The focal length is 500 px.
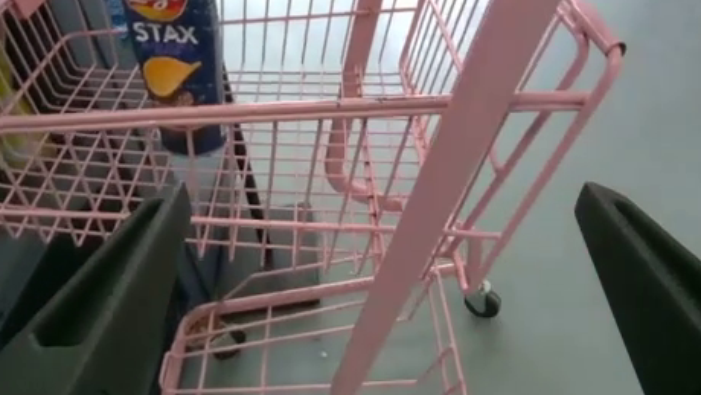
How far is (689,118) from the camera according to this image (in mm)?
1549

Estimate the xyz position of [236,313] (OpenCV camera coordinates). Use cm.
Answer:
(-23.1, 23.4, 98.9)

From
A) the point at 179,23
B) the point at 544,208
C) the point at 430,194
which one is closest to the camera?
the point at 430,194

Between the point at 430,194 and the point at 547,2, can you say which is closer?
the point at 547,2

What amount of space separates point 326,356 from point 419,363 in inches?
7.37

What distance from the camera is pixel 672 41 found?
1861mm

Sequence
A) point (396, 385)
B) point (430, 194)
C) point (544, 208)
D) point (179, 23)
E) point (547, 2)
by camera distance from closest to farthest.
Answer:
point (547, 2) → point (430, 194) → point (179, 23) → point (396, 385) → point (544, 208)

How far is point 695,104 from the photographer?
1.597 m

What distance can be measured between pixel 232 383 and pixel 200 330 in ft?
0.389

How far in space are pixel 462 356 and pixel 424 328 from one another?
3.68 inches

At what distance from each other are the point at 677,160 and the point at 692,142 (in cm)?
10.7

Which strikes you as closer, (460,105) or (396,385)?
(460,105)

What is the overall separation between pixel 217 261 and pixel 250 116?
840 millimetres

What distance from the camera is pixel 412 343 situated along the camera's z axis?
1.018 meters

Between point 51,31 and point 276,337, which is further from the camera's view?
point 276,337

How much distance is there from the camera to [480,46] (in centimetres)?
22.2

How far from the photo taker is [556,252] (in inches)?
46.06

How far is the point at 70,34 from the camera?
1.794 ft

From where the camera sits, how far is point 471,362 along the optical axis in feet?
3.272

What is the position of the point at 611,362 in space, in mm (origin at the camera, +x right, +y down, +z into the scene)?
(516, 327, 980)

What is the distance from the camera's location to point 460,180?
26.8cm

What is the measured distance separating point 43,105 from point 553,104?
21.68 inches

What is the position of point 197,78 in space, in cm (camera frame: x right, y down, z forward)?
(-13.1, -10.0, 42.3)
